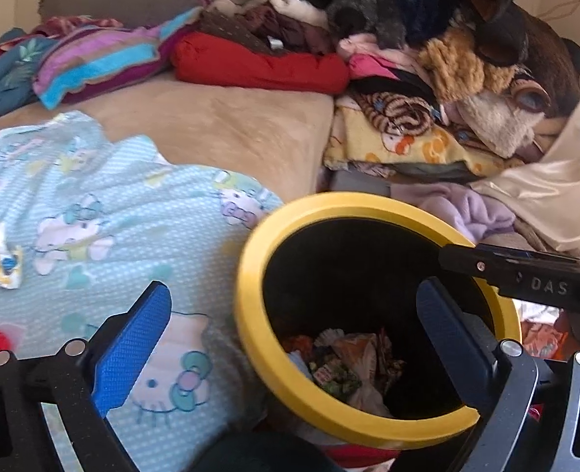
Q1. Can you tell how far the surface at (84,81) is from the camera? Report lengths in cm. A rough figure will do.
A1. ~52 cm

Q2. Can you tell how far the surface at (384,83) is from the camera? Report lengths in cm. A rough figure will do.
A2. ~75 cm

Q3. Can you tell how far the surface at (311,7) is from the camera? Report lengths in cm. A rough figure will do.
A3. ~73 cm

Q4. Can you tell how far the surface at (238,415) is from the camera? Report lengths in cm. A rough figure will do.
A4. ~21 cm

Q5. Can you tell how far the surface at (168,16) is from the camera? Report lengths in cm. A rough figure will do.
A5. ~112 cm

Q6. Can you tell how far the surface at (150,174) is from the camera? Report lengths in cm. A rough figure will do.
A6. ~32 cm

